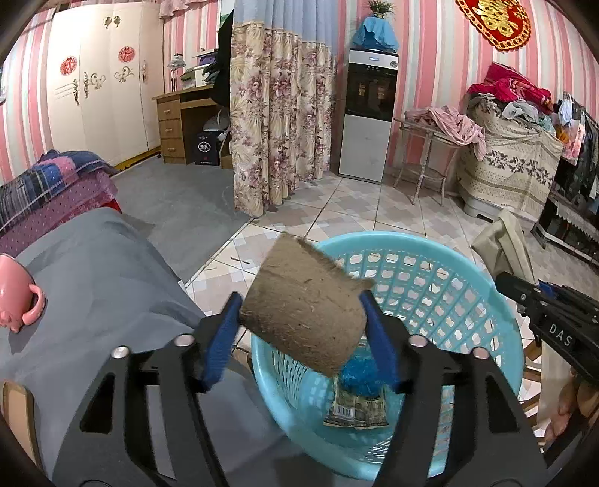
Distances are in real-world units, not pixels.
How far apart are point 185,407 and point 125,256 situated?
249 mm

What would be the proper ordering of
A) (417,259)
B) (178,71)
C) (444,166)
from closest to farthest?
(417,259) → (444,166) → (178,71)

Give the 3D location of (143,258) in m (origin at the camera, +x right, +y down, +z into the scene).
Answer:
(-0.196, 0.026, 0.242)

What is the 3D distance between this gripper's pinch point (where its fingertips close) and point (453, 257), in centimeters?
20.3

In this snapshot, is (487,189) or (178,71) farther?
(178,71)

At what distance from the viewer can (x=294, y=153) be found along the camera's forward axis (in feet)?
3.95

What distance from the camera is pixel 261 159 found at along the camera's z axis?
3.218ft

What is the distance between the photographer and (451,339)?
0.748 ft

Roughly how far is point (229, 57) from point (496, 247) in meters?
1.61

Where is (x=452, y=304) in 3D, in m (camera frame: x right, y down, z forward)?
(0.188, 0.082, 0.233)

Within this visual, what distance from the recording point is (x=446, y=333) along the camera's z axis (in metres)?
0.24

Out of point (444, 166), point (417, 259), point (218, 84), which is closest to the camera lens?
point (417, 259)

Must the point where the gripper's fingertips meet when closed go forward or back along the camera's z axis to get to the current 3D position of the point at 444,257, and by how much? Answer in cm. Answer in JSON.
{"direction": "forward", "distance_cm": 10.3}

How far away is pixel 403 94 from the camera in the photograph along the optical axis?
147.7 centimetres

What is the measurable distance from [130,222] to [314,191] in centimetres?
122.8

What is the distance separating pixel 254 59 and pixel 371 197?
1119mm

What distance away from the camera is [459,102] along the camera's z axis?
1.30 metres

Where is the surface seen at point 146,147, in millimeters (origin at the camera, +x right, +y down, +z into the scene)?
(-1877, -1110, 2218)

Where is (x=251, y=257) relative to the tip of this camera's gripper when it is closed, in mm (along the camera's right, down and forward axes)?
(-205, 47, 839)

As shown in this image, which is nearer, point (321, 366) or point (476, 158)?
point (321, 366)

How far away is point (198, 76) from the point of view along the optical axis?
1710mm

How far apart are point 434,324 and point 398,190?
1554mm

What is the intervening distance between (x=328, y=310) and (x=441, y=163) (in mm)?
1990

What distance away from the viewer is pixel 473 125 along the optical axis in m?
1.02

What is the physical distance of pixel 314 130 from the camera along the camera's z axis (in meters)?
1.30

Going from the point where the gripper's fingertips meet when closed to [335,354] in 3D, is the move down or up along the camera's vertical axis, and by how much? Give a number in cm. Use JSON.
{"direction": "down", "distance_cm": 1.8}

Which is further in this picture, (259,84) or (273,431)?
(259,84)
